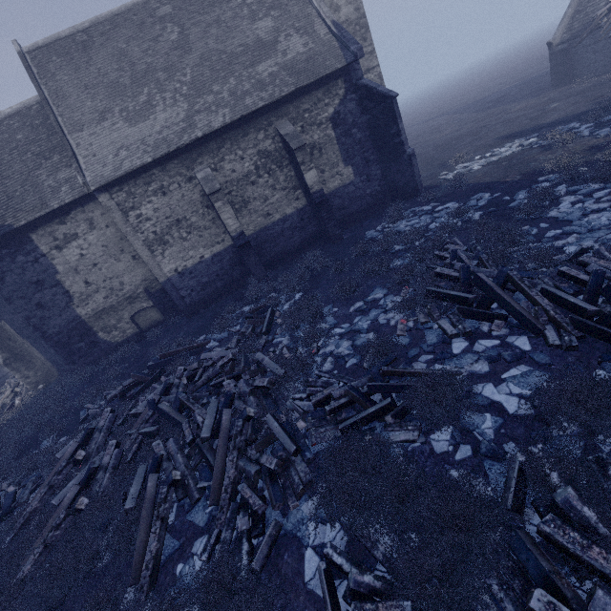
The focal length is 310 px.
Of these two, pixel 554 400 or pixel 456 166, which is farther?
pixel 456 166

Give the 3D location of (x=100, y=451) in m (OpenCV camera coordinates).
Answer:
(-5.64, 4.01, 8.41)

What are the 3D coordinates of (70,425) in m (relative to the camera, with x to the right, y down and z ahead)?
(-8.80, 4.48, 11.43)

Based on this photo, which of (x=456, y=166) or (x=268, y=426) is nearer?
(x=268, y=426)

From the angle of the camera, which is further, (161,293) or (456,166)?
(456,166)

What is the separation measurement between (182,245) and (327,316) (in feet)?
29.1

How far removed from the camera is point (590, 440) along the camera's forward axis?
393 centimetres

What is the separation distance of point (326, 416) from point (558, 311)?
488 centimetres

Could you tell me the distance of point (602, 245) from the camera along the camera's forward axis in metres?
6.79

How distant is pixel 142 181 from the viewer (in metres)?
13.3

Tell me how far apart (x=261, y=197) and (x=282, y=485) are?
13.0m

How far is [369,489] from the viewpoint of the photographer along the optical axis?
4.38m

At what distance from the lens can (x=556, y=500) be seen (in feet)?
11.0

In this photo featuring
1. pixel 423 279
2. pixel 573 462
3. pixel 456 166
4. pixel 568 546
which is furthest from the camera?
pixel 456 166

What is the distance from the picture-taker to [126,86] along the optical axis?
13.5 meters

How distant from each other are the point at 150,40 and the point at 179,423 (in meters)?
16.7

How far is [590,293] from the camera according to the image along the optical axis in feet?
18.2

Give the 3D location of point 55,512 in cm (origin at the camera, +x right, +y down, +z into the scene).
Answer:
(-550, 456, 673)

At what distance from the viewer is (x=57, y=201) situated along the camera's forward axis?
42.0 feet

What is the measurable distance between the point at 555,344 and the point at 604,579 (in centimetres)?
348

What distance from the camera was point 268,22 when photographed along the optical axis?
14.3m

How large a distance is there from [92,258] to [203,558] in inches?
552

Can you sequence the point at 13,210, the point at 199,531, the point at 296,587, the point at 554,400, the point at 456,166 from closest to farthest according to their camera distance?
1. the point at 296,587
2. the point at 554,400
3. the point at 199,531
4. the point at 13,210
5. the point at 456,166
